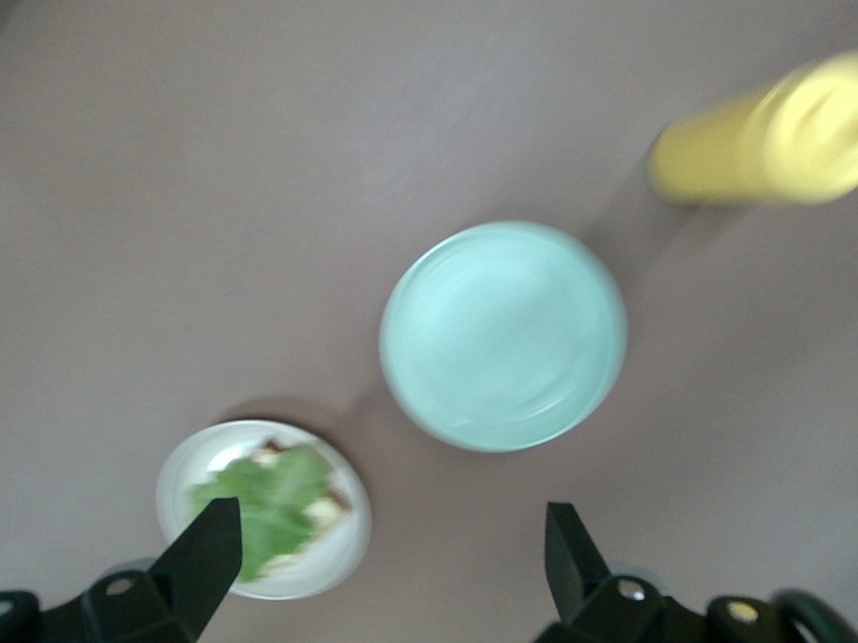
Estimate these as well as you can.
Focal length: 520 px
wrist view, how much up or down to line the jaws with the yellow bottle at pixel (779, 144)? Give it in cm. Roughly is fine. up: 14
Determine if the end effector, advanced 6 centimetres along its pointing direction, would still be short of the yellow bottle at pixel (779, 144). yes
distance left right from fingers to the yellow bottle at pixel (779, 144)? Give it in cm. Roughly is fine. right: 18
